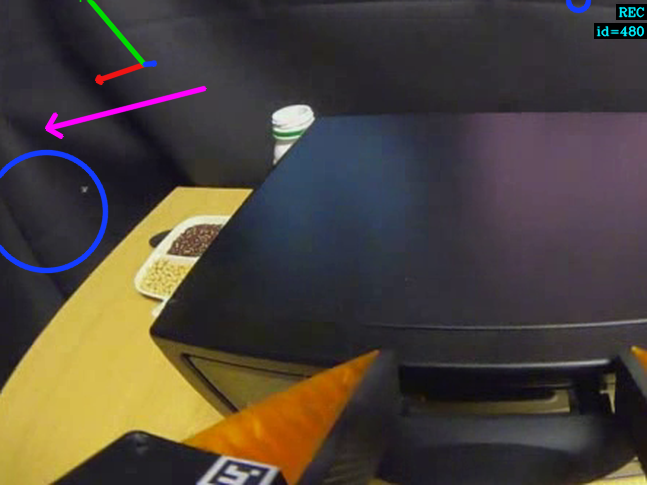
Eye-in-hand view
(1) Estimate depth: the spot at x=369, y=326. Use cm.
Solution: 17.4
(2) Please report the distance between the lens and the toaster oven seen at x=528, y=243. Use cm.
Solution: 18.8
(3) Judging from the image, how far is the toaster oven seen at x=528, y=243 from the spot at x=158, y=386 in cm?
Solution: 38.8
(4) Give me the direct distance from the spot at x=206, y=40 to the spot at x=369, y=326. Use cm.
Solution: 63.0
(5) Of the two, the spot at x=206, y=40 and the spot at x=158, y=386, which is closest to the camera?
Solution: spot at x=158, y=386
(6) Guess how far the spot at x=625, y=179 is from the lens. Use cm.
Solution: 20.6
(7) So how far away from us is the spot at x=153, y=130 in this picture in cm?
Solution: 76.4
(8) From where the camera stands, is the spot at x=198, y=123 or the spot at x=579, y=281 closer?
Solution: spot at x=579, y=281
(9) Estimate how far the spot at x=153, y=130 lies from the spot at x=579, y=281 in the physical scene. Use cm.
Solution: 75.9
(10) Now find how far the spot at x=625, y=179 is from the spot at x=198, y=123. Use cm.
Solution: 67.0
